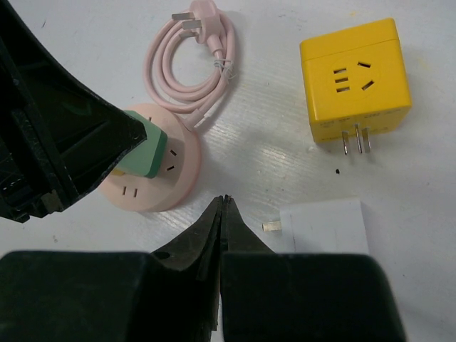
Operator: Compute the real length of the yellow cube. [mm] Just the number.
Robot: 84
